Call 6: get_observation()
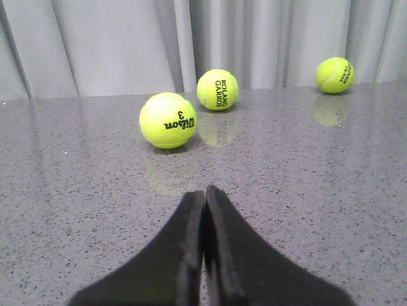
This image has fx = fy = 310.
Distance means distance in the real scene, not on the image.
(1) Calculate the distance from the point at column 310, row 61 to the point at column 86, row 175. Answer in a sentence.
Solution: The distance separating the point at column 310, row 61 and the point at column 86, row 175 is roughly 49.5 centimetres.
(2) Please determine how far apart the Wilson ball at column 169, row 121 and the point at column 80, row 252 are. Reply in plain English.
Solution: Straight-line distance, the Wilson ball at column 169, row 121 to the point at column 80, row 252: 16.6 centimetres.
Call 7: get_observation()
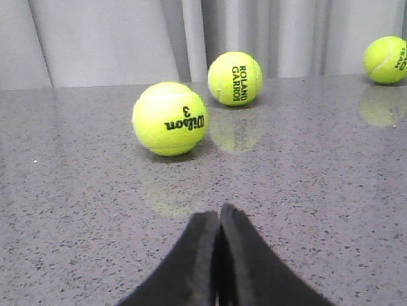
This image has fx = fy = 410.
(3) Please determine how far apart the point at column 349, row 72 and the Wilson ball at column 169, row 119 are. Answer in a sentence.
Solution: The estimated distance from the Wilson ball at column 169, row 119 to the point at column 349, row 72 is 41.0 centimetres.
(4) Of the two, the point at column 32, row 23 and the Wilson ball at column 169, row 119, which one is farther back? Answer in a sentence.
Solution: Between the Wilson ball at column 169, row 119 and the point at column 32, row 23, the one that lies farther from the camera is the point at column 32, row 23.
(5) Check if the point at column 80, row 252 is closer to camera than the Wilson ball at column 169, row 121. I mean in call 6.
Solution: yes
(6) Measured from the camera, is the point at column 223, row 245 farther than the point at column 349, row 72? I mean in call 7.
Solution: no
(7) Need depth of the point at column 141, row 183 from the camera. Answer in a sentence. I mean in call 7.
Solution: Relative to the camera, the point at column 141, row 183 sits at a depth of 33.8 centimetres.
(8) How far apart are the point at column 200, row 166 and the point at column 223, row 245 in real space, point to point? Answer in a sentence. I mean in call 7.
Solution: Between the point at column 200, row 166 and the point at column 223, row 245, the distance is 25.5 centimetres.
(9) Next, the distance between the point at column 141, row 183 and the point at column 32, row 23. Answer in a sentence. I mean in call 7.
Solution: The point at column 141, row 183 and the point at column 32, row 23 sit about 39.4 centimetres from each other.
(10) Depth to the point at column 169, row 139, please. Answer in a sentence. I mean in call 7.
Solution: The camera's distance to the point at column 169, row 139 comes out to 35.3 centimetres.
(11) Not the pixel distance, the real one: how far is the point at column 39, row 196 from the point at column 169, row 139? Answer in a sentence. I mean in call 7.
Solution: The Euclidean distance from the point at column 39, row 196 to the point at column 169, row 139 measures 11.2 centimetres.
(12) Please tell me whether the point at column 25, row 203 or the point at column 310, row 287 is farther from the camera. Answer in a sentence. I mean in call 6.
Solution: Of the point at column 25, row 203 and the point at column 310, row 287, the camera is farther from the point at column 25, row 203.
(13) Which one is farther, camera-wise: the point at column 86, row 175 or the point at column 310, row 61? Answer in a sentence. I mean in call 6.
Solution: Given the point at column 86, row 175 and the point at column 310, row 61, the farther one from the lens is the point at column 310, row 61.
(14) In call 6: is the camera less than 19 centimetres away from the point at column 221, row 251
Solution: yes
